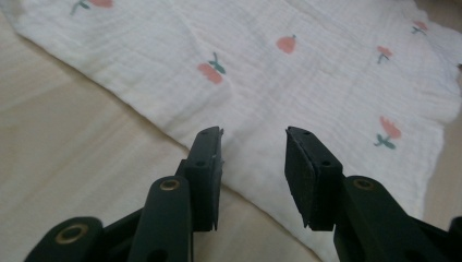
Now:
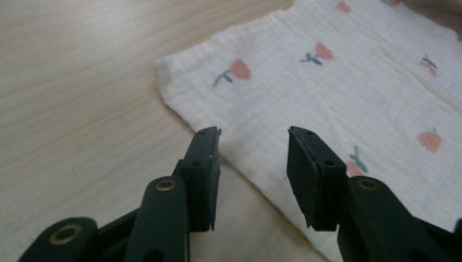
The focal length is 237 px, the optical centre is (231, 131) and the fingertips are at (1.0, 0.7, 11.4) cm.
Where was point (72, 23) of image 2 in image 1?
out of view
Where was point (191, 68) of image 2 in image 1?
[48, 2]
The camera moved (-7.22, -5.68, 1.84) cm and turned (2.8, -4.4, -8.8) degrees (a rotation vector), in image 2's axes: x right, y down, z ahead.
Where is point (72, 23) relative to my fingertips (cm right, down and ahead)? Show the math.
Match in image 1: out of view, so can't triangulate
Depth ≈ 15.7 cm
Right of the camera = (x - centre x) × depth / focal length = (72 - 231) × 15.7 / 237 = -10.5 cm
Down from the camera = (y - centre y) × depth / focal length = (23 - 131) × 15.7 / 237 = -7.2 cm
Offset = (right, down, depth) - fingertips = (-10.5, -7.2, 15.7) - (1.0, 0.7, 11.4) = (-11.5, -7.9, 4.3) cm
If I closed now, would that point be between the fingertips? no
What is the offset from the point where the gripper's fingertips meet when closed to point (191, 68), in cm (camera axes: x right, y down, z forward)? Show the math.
Match in image 1: (48, 2)
Lens distortion: small
Without the rotation = (48, 2) rotated by (-2.8, 4.4, 8.8) degrees = (99, 0)
Shift in x = 99 - 191 = -92 px
Pixels from centre = 99 - 231 = -132 px
Depth = (focal length × move right - pixels from centre × move ahead) / shift = (237 × (-7.22) - (-132) × 1.84) / (-92) = (-1711.14 - (-242.88)) / (-92) = -1468.26 / (-92) = 16.0 cm
Right of the camera = (x - centre x) × depth / focal length = (191 - 231) × 16.0 / 237 = -2.7 cm
Down from the camera = (y - centre y) × depth / focal length = (68 - 131) × 16.0 / 237 = -4.3 cm
Offset = (right, down, depth) - fingertips = (-2.7, -4.3, 16.0) - (1.0, 0.7, 11.4) = (-3.7, -5.0, 4.6) cm
If I closed now, would that point be between the fingertips? no
